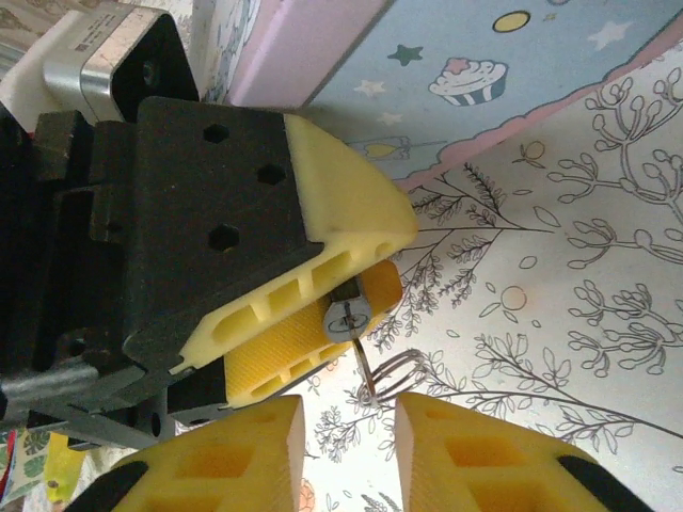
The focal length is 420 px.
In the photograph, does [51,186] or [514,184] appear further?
[514,184]

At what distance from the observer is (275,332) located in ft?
0.382

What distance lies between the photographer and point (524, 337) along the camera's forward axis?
14.6 centimetres

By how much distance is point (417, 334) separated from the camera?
17.6 cm

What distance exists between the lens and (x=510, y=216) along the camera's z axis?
156 millimetres

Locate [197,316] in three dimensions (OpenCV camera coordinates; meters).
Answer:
(-0.026, 0.011, 0.073)

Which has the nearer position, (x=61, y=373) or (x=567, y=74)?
(x=61, y=373)

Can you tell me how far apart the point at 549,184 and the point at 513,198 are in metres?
0.013

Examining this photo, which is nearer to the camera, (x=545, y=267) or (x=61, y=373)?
(x=61, y=373)

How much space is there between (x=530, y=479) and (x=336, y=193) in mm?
59

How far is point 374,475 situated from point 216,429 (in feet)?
0.423

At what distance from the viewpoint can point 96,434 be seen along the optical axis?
0.096 meters

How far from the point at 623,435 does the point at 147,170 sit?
0.147 m

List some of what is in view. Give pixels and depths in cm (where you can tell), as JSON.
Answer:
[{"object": "tiny padlock", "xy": [349, 316], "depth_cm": 10.7}, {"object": "thin wire ring", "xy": [404, 371]}, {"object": "slim key", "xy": [365, 362]}]

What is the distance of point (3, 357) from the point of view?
2.68 inches

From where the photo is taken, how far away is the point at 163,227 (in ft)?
0.247

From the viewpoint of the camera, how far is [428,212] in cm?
18.0

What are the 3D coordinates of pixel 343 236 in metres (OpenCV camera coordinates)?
(0.000, -0.004, 0.082)
